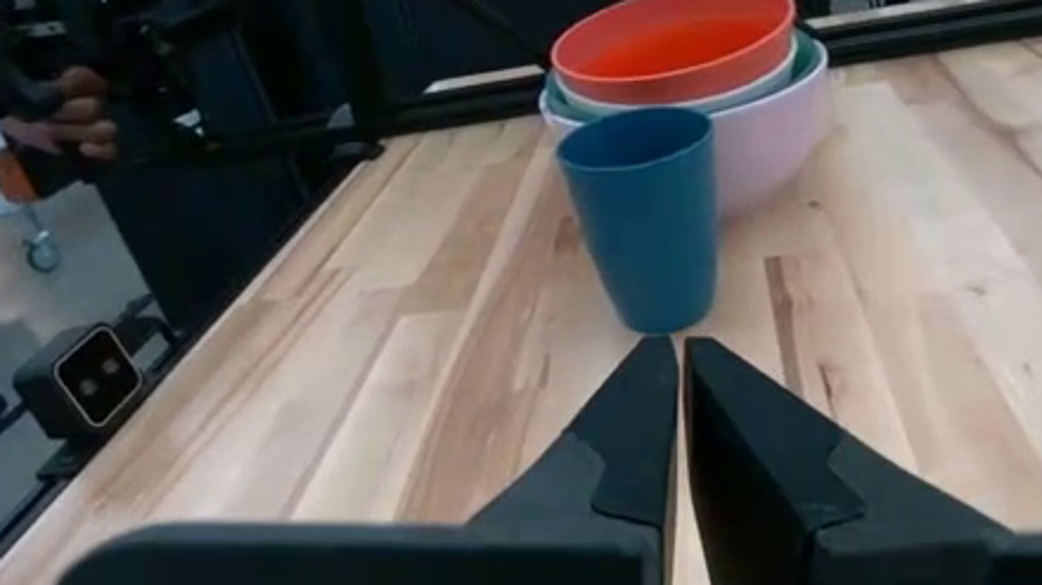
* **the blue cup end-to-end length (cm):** 11.7
